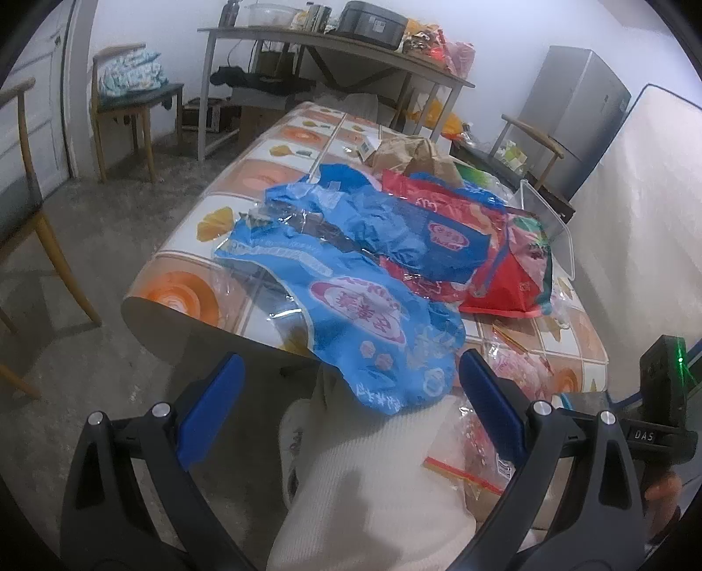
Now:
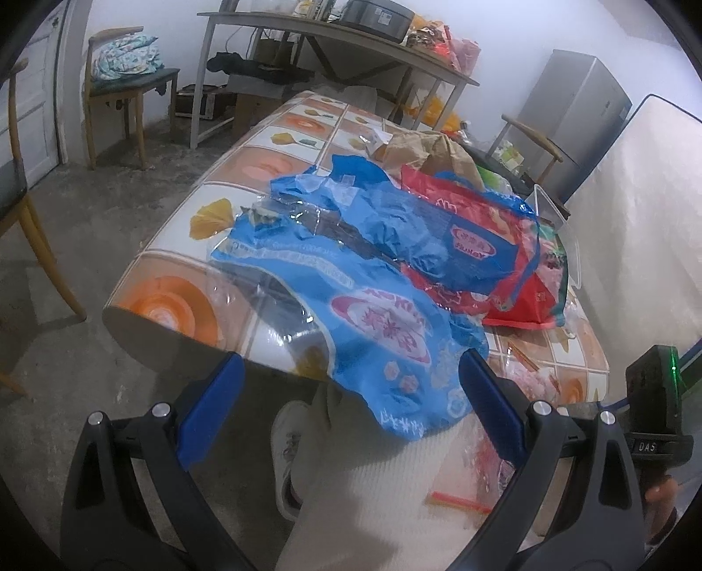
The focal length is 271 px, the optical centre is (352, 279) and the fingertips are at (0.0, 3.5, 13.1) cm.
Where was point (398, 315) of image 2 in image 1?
[371, 299]
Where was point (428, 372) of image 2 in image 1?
[402, 352]
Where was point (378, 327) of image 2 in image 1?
[352, 309]
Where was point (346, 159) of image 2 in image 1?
[333, 167]
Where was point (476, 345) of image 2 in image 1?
[453, 330]
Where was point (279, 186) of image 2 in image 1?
[272, 194]
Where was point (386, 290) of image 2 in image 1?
[361, 277]
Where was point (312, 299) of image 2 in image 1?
[295, 285]
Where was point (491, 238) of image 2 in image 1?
[465, 231]
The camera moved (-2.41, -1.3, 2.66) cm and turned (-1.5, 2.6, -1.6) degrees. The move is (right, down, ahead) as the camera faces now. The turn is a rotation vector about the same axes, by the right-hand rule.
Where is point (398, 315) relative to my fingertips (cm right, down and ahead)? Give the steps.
Same point in image 1: (371, 299)
Lens distortion: small
Without the rotation = (371, 299) rotated by (1.5, -2.6, 1.6) degrees = (358, 292)
Disparity in x = 358 - 398 = -40 px
Pixels from centre = 358 - 352 = 6 px
Depth = (focal length · move right - pixels from centre · move ahead) / disparity = (271 · (-2.41) - 6 · 2.66) / (-40) = (-653.11 - 15.96) / (-40) = -669.07 / (-40) = 16.7 cm
Right of the camera = (x - centre x) · depth / focal length = (398 - 352) · 16.7 / 271 = 2.8 cm
Down from the camera = (y - centre y) · depth / focal length = (315 - 279) · 16.7 / 271 = 2.2 cm
Offset = (right, down, depth) - fingertips = (2.8, 2.2, 16.7) - (0.0, 3.5, 13.1) = (2.8, -1.3, 3.6) cm
Between the fingers? no
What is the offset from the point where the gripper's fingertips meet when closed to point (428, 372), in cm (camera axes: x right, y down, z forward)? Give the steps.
Same point in image 1: (402, 352)
Lens distortion: small
Without the rotation = (402, 352) rotated by (1.5, -2.6, 1.6) degrees = (387, 345)
Disparity in x = 387 - 428 = -41 px
Pixels from centre = 387 - 352 = 35 px
Depth = (focal length · move right - pixels from centre · move ahead) / disparity = (271 · (-2.41) - 35 · 2.66) / (-41) = (-653.11 - 93.1) / (-41) = -746.21 / (-41) = 18.2 cm
Right of the camera ≈ 5.4 cm
Down from the camera ≈ 6.7 cm
Offset = (right, down, depth) - fingertips = (5.4, 6.7, 18.2) - (0.0, 3.5, 13.1) = (5.4, 3.2, 5.1) cm
Between the fingers? no
